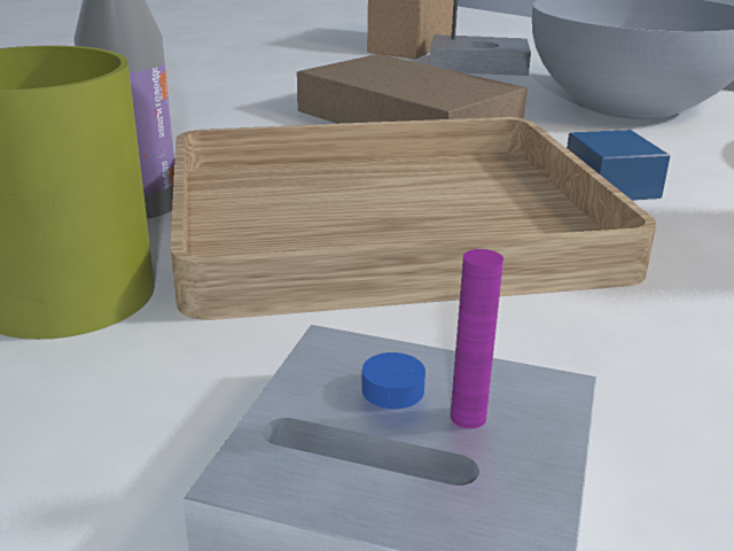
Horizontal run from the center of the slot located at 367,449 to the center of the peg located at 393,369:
3.4 centimeters
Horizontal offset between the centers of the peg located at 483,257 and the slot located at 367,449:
3.9 centimeters
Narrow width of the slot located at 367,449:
1.5 centimeters
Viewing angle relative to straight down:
62 deg
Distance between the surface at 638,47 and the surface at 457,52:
23.3 centimeters
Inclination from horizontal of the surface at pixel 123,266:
90 deg
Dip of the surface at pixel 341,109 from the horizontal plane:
90 deg
